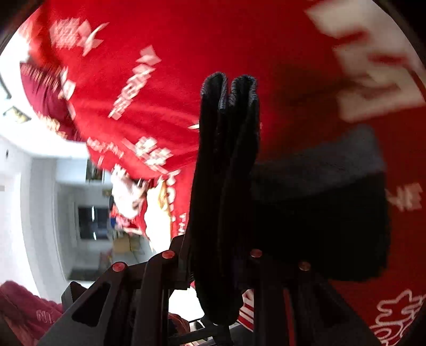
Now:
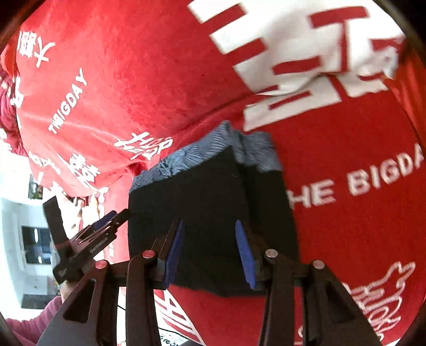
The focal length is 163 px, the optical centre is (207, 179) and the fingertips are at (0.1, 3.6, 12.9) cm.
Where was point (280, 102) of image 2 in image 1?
[371, 92]
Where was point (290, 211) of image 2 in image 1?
[387, 213]
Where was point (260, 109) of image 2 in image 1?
[353, 98]
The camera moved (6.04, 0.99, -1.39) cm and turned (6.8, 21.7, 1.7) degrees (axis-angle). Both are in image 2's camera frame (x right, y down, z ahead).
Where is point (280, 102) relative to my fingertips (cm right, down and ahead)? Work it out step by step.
In image 1: (371, 92)
Lens distortion: too large to triangulate
Depth by eye ≈ 22.3 cm
Right of the camera ≈ 11.7 cm
Down from the camera ≈ -12.4 cm
From the fingertips = (right, down, depth) − fingertips = (11.7, -12.4, 22.3) − (0.1, 3.6, 12.9) = (11.6, -16.0, 9.4) cm
Between the fingers? no
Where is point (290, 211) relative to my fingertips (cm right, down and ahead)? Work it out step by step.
In image 1: (387, 213)
Lens distortion: too large to triangulate
Depth by eye ≈ 17.6 cm
Right of the camera ≈ 9.9 cm
Down from the camera ≈ 3.9 cm
From the fingertips = (right, down, depth) − fingertips = (9.9, 3.9, 17.6) − (0.1, 3.6, 12.9) = (9.8, 0.3, 4.7) cm
Between the fingers? no
